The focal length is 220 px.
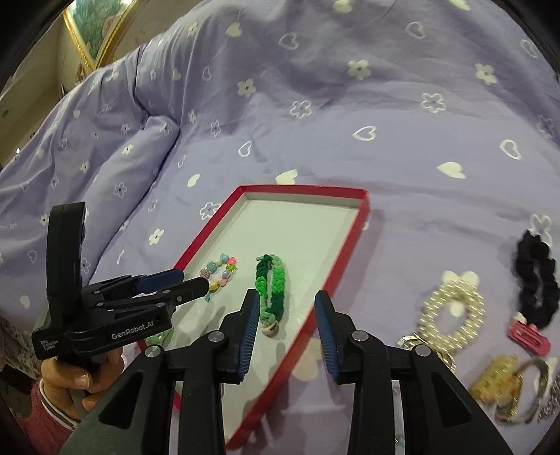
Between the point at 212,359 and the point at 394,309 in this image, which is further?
the point at 394,309

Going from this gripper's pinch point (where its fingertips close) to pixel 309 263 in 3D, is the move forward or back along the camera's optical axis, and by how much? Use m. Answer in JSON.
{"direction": "forward", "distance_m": 0.094}

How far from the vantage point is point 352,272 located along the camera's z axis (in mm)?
195

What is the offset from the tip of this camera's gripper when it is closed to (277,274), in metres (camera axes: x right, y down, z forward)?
(-0.008, -0.002, 0.087)

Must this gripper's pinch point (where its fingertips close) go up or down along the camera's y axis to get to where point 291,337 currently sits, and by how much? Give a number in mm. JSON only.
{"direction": "down", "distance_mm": 50}

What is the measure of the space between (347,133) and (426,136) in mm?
125

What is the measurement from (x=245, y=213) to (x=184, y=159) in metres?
0.342

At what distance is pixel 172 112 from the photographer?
0.551m

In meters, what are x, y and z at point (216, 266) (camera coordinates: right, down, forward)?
(-0.091, 0.034, 0.275)

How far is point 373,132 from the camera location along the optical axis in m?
0.276

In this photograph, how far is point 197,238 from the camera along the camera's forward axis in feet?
0.982

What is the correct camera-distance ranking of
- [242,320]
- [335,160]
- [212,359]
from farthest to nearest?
1. [335,160]
2. [242,320]
3. [212,359]

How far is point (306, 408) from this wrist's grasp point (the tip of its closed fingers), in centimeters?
9.6

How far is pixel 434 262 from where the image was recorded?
16.1 cm

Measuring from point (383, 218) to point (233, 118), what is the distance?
1.315 ft

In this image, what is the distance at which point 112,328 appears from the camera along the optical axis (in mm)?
95

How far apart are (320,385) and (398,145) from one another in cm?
29.5

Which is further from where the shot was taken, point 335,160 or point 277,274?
point 335,160

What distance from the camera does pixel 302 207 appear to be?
0.919ft

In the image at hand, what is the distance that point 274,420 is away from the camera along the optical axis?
13.1 centimetres

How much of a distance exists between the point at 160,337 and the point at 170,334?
0.015 meters

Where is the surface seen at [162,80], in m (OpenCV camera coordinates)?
(-0.377, -0.495, 0.447)

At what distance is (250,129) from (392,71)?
12.01 inches

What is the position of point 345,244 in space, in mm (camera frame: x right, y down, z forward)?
(55, 4, 188)

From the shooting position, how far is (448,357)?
0.109m

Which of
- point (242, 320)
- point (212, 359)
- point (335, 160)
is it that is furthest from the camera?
point (335, 160)

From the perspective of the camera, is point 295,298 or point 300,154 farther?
point 300,154
